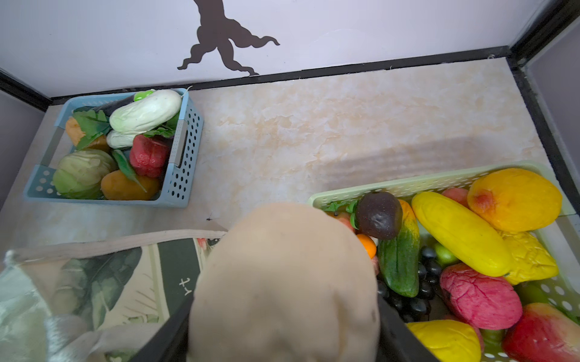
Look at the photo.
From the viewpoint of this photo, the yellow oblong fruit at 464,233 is 0.24 m away.
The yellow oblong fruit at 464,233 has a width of 0.05 m.
